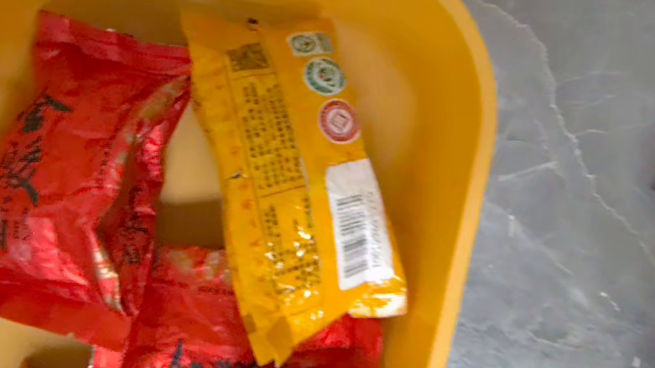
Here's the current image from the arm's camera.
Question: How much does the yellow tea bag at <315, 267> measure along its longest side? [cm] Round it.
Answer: 10 centimeters

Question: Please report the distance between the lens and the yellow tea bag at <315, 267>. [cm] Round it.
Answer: 18 centimeters

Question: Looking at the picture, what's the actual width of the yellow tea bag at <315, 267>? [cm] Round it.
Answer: 5 centimeters

